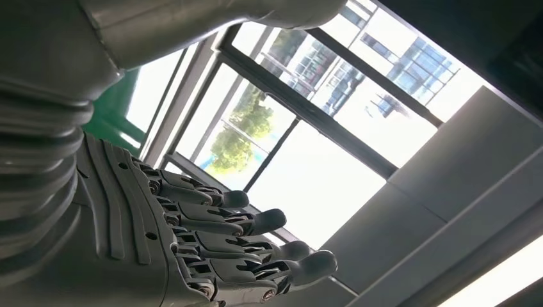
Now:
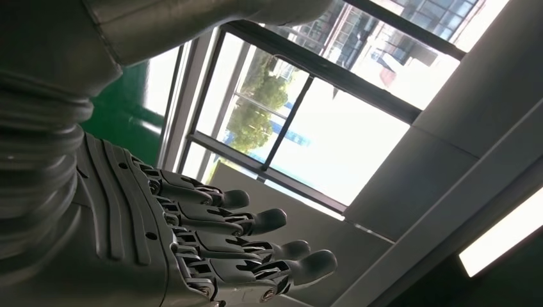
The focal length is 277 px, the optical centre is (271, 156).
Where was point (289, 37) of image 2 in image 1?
[282, 77]
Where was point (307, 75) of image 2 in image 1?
[294, 116]
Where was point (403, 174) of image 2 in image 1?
[374, 226]
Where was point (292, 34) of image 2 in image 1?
[286, 74]
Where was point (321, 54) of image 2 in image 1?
[310, 97]
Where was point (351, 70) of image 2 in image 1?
[336, 116]
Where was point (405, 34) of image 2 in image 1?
[388, 94]
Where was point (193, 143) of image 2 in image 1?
[169, 163]
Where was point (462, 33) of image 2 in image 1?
[442, 103]
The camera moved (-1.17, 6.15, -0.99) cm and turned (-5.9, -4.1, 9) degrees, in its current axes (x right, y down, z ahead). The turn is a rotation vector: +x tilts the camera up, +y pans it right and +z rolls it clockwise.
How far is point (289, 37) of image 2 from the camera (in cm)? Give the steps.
In image 1: (282, 77)
Lens distortion: small
Corrected for the turn = (282, 77) rotated by (5.9, 4.1, -9) degrees = (287, 42)
Shift in y = 42 - 37 = 5 px, too small to triangulate
Depth ≈ 262.6 cm
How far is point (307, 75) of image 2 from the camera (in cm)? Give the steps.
In image 1: (294, 116)
Lens distortion: small
Corrected for the turn = (294, 116) rotated by (5.9, 4.1, -9) degrees = (306, 81)
Shift in y = 81 - 75 = 6 px, too small to triangulate
Depth ≈ 265.9 cm
